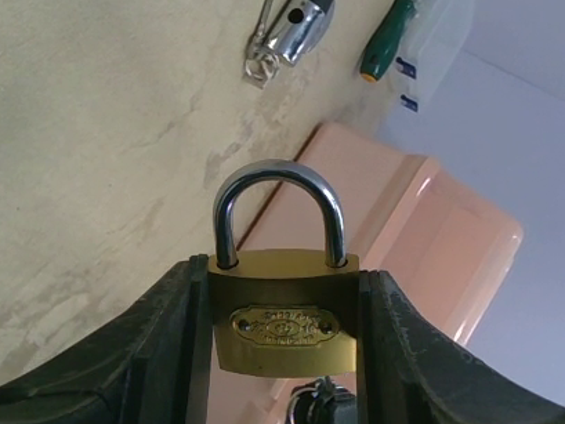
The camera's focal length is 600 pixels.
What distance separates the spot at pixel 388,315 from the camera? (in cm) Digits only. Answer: 10.5
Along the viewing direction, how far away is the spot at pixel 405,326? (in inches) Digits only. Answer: 3.9
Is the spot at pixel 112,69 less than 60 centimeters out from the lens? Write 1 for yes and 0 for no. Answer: 1
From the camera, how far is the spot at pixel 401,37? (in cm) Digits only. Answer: 56.2
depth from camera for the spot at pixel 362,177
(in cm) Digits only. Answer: 52.8
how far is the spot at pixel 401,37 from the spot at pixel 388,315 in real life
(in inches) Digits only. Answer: 19.8
